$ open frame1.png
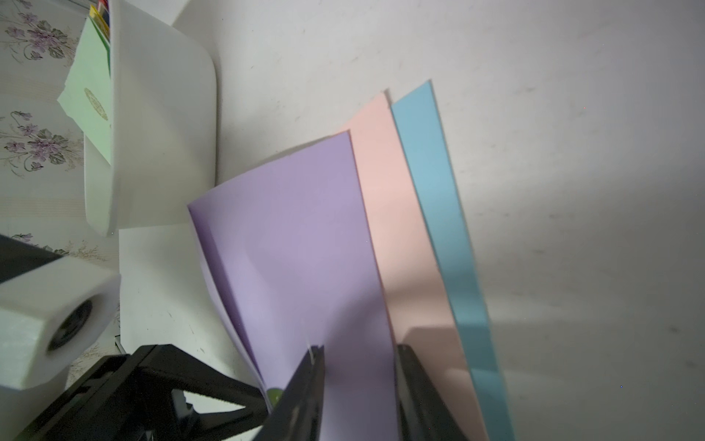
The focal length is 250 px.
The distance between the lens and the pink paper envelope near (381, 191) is 4.0 inches.
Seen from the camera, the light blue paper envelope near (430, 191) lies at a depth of 3.5 inches.
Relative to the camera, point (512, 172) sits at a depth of 2.9 inches.
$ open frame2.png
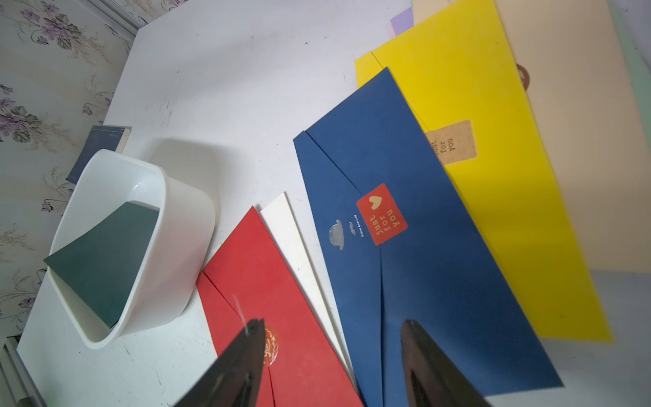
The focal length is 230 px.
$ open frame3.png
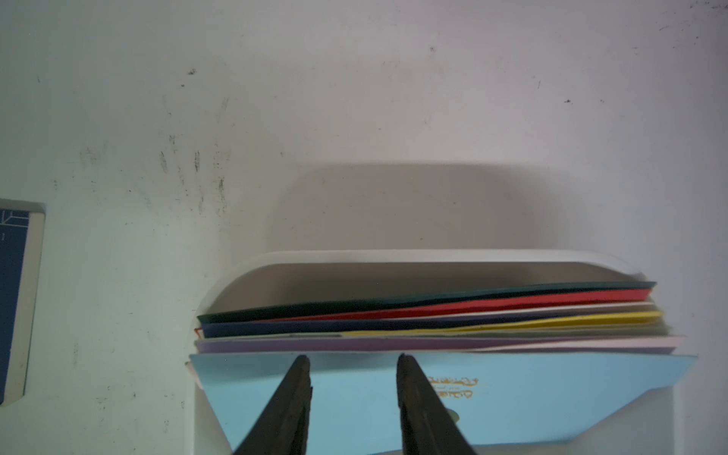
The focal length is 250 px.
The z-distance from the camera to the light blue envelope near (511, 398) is 5.1 inches.
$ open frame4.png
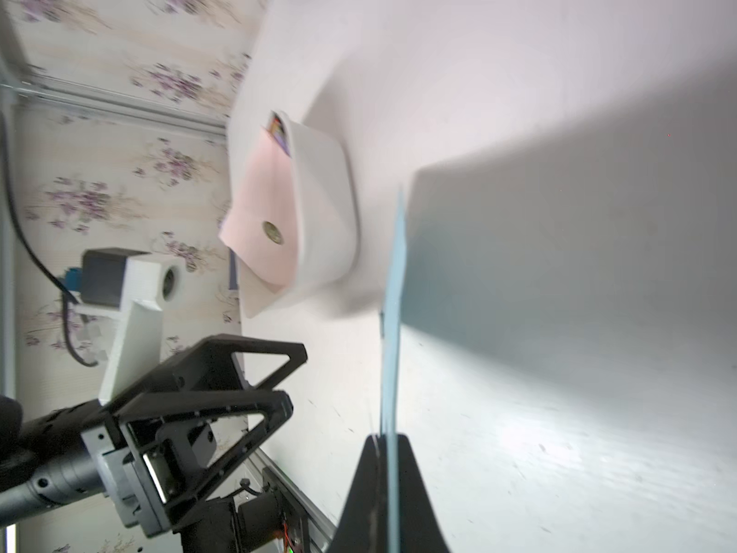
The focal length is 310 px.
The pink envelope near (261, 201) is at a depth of 12.9 inches.
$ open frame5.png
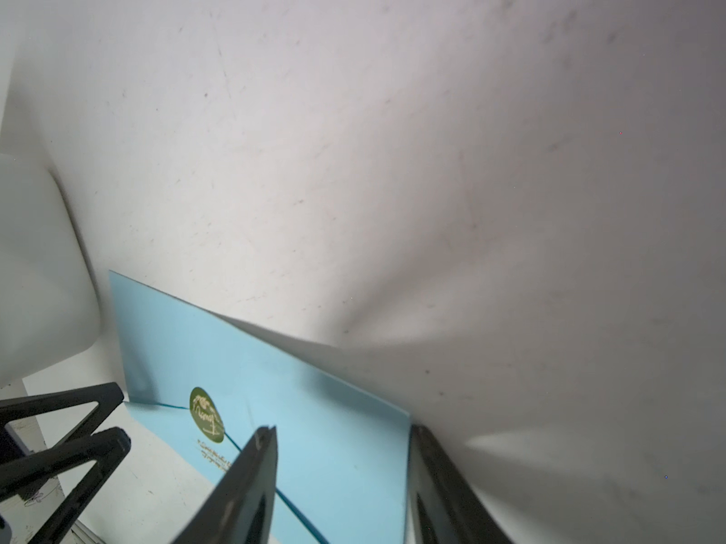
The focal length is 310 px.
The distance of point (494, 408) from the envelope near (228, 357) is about 4.5 inches.
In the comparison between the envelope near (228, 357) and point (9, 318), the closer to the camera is the envelope near (228, 357).
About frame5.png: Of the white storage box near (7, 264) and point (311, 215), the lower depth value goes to point (311, 215).
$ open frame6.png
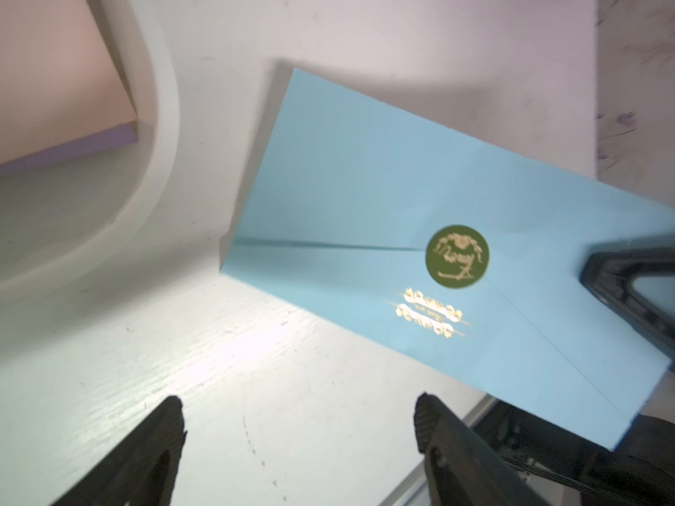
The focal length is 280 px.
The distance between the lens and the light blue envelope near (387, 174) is 6.0 inches.
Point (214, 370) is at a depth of 6.0 inches.
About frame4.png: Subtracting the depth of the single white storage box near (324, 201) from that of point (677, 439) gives -6.2 inches.
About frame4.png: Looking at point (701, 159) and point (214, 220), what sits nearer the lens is point (701, 159).
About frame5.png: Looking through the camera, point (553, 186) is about 2.7 inches away.
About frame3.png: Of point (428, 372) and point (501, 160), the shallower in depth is point (428, 372).
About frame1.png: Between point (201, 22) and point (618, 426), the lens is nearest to point (618, 426).
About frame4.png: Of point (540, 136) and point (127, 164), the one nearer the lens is point (540, 136).
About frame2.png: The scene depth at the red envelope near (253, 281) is 8.5 inches.
